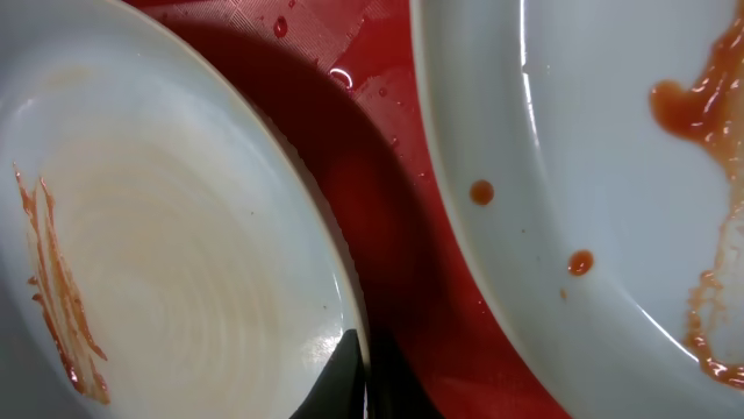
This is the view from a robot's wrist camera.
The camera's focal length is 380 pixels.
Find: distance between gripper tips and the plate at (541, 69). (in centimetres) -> 7.3 centimetres.
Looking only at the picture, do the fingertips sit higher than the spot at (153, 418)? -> Yes.
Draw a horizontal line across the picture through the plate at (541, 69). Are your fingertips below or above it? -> Below.
